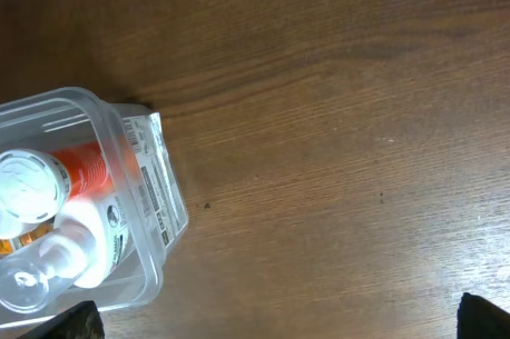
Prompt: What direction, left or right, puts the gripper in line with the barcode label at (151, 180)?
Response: Left

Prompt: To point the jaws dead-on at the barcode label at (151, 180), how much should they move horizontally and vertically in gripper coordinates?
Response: Left by 3.0 inches, down by 1.0 inches

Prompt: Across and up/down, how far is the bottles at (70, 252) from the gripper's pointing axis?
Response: Left by 4.2 inches, down by 1.7 inches

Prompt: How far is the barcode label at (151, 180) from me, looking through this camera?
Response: 9.6 inches

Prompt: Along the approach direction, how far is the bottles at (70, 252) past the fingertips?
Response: 3.6 inches

